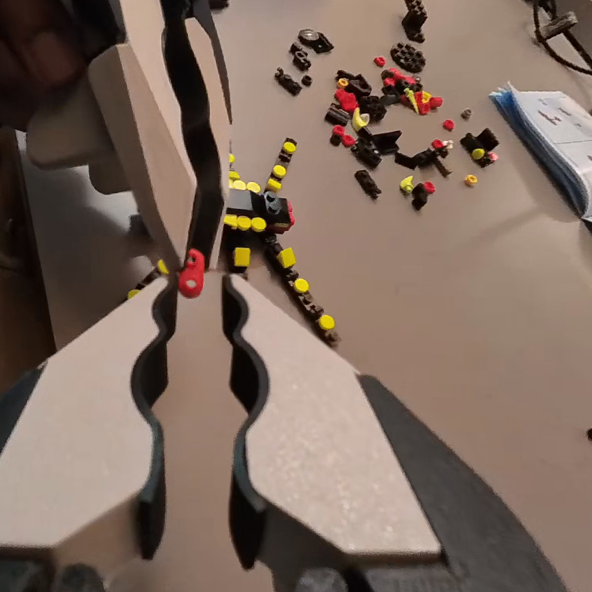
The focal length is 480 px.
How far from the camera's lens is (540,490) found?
28.0cm

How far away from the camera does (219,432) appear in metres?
0.21

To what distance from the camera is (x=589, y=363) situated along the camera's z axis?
0.35 m

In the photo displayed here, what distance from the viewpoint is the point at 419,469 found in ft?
0.26

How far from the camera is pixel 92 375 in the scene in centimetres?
8.6

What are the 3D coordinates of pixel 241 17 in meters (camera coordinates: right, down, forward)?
(-0.048, -0.211, 0.379)

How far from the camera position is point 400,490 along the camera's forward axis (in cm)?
7.4

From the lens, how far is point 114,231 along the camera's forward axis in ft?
0.78

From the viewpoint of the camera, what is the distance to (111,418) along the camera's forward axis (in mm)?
77

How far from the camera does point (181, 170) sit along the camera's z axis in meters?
0.14
